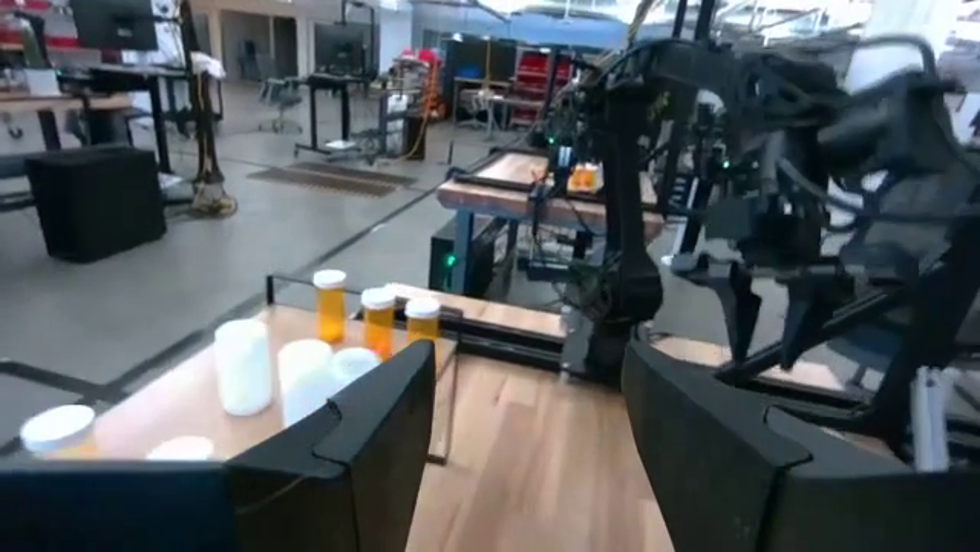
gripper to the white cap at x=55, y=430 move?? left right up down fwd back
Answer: 0.221 metres to the left, 0.093 metres down and 0.100 metres forward
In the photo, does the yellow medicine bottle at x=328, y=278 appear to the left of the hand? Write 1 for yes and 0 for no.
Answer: 1
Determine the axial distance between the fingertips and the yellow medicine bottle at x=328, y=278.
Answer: 0.310 metres
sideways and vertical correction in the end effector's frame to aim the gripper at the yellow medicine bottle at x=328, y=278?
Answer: 0.155 metres to the left and 0.091 metres down
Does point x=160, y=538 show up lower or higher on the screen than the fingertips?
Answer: lower
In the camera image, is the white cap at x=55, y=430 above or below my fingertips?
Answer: below
